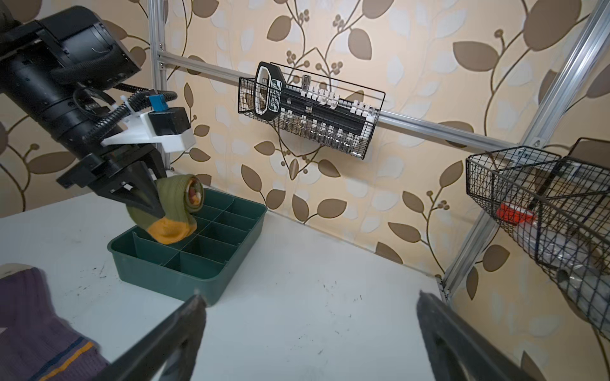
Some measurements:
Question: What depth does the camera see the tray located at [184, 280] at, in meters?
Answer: 0.408

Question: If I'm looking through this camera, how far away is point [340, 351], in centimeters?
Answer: 42.1

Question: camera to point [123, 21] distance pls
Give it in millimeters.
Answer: 693

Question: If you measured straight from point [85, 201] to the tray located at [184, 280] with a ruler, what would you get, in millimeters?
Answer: 503

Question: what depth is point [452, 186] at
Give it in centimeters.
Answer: 61.9

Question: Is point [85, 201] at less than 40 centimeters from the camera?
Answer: nope

